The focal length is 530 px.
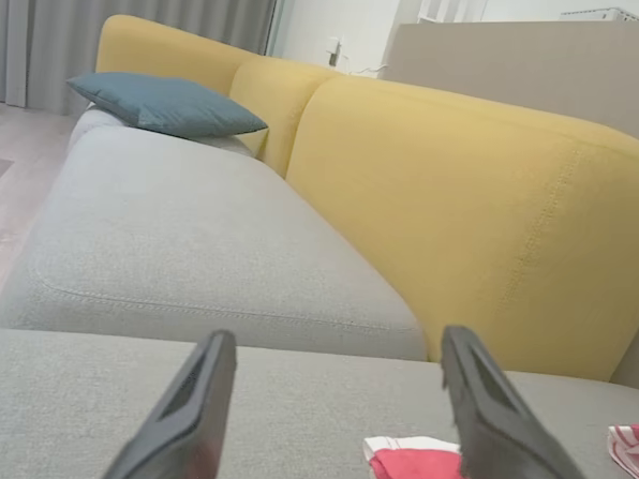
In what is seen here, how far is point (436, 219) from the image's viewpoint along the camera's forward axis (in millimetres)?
874

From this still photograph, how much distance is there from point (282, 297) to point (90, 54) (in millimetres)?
3357

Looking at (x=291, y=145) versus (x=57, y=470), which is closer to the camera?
(x=57, y=470)

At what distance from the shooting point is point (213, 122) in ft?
5.726

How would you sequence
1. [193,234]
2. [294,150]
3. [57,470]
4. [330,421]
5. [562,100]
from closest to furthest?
[57,470]
[330,421]
[193,234]
[562,100]
[294,150]

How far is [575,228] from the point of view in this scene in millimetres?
693

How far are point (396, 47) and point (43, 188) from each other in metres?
1.375

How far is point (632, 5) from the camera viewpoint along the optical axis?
4.311 feet

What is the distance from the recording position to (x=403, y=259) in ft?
3.082

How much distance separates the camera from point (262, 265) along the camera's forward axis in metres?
0.740

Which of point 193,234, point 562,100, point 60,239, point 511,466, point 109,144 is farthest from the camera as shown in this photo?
point 109,144

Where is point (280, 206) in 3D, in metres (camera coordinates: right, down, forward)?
(-0.081, -0.067, 1.105)

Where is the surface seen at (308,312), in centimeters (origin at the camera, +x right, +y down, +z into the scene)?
(-1.5, 9.7, 68.8)

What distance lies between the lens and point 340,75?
1.654 metres

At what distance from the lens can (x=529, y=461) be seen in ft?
0.225

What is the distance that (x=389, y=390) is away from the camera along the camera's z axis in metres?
0.463

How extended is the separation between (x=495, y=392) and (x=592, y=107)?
1.109m

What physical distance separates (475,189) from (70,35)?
3.374m

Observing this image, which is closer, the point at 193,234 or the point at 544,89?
the point at 193,234

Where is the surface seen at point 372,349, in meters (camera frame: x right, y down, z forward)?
(0.074, 0.153, 0.714)

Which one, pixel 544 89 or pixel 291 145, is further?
pixel 291 145

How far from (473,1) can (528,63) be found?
33.66 inches

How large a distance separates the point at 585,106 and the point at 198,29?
10.169 ft
